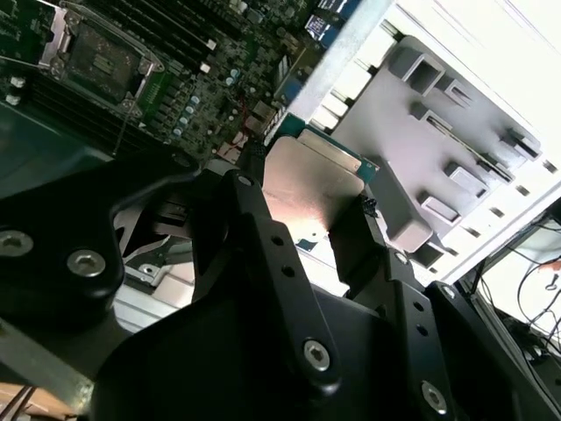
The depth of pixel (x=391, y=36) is 34.9 cm.
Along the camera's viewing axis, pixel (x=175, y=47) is 33.2 cm out.
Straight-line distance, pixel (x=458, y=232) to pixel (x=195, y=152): 36.5 cm.
